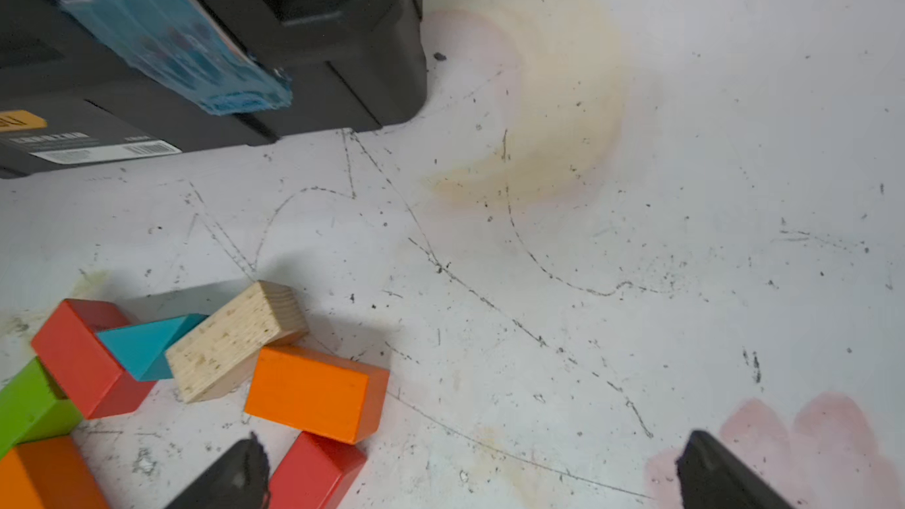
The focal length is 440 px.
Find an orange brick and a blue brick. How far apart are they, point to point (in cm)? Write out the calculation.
Orange brick: pixel (312, 391), depth ≈ 21.3 cm
Blue brick: pixel (137, 344), depth ≈ 23.3 cm
Difference in the image plane ≈ 10.1 cm
Depth difference = 23.3 - 21.3 = 2.0 cm
Total distance = √(difference in the image plane² + depth difference²) = √(10.1² + 2.0²) = 10.3 cm
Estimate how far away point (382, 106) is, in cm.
24.2
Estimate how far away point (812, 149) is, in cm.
23.1
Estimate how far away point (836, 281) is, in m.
0.214
